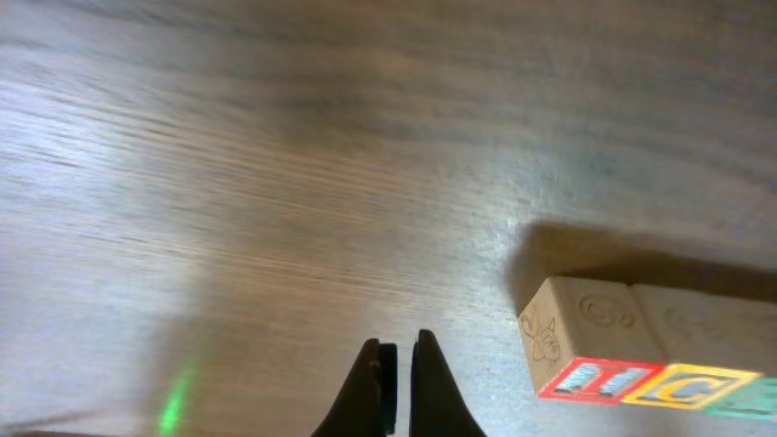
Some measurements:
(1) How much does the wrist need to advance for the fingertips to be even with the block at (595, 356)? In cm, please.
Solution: 1.4 centimeters
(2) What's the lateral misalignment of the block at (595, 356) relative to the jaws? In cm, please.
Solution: 6.1 centimeters right
